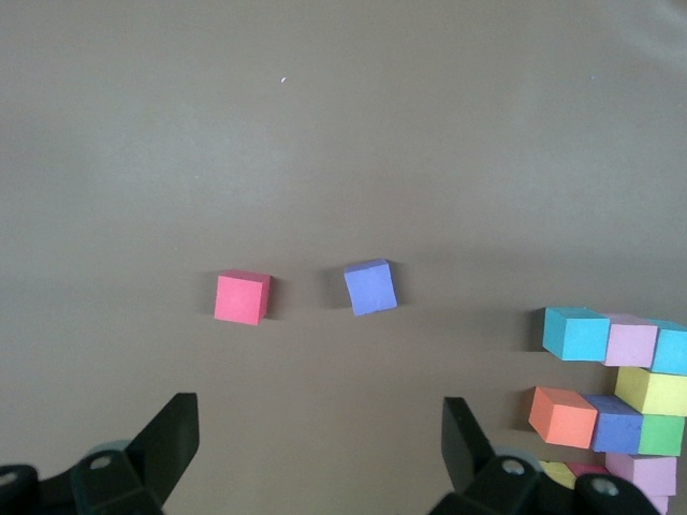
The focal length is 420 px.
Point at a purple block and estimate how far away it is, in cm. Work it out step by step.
Location: (633, 335)
Endpoints: (629, 365), (632, 316)
Apparent span = √((632 - 629)² + (365 - 316)²) = 49 px
Actual span ≈ 6.8 cm
Depth = focal length · actual span / apparent span = 420 · 6.8 / 49 = 58.3 cm
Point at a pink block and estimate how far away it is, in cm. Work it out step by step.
Location: (242, 290)
Endpoints: (239, 322), (245, 272)
Apparent span = √((245 - 239)² + (322 - 272)²) = 50 px
Actual span ≈ 6.8 cm
Depth = focal length · actual span / apparent span = 420 · 6.8 / 50 = 57.1 cm
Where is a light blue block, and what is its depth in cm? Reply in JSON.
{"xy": [575, 332], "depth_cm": 55.3}
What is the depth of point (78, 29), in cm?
55.8
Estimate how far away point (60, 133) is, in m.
0.578
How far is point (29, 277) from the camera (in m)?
0.608
